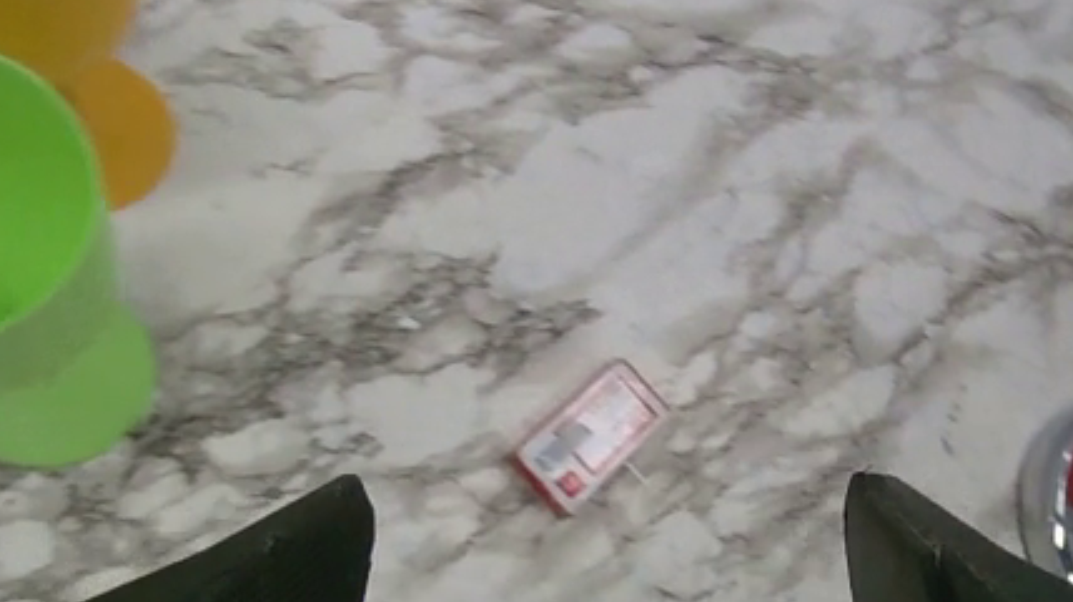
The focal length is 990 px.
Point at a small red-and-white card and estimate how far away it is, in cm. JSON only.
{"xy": [592, 437], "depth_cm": 43.8}
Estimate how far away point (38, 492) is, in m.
0.369
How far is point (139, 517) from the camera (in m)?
0.379
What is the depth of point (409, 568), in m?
0.410
